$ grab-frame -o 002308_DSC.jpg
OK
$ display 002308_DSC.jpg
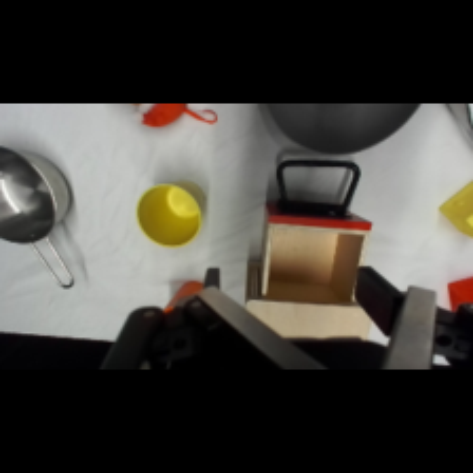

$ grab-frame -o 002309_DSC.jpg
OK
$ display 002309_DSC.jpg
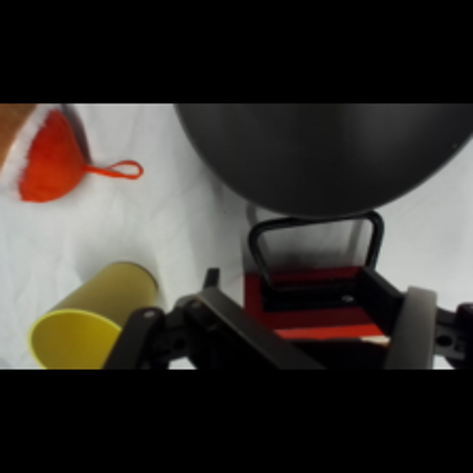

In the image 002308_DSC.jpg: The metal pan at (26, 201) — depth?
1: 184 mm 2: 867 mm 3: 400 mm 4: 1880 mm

3

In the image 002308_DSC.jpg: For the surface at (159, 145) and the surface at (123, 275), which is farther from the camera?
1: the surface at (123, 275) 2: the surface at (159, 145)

1

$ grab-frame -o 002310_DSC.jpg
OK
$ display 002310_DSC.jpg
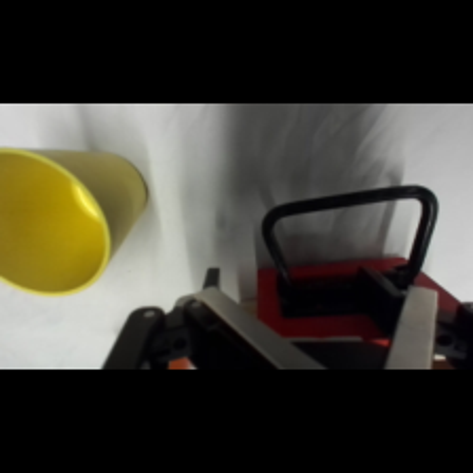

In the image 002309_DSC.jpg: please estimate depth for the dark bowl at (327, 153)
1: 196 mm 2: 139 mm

1

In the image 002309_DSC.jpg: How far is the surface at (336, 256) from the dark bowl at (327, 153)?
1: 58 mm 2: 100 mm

2

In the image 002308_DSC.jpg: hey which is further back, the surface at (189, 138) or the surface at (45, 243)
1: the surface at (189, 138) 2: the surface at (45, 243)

2

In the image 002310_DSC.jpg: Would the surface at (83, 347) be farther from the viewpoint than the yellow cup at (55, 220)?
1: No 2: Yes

2

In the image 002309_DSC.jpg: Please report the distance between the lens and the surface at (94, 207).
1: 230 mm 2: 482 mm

1

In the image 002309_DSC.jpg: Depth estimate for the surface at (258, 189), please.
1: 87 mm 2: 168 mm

2

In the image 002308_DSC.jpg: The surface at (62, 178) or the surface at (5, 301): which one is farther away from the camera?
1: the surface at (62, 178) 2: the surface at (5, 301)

2

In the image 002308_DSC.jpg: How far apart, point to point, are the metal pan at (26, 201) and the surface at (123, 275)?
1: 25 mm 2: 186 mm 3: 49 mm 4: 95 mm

2

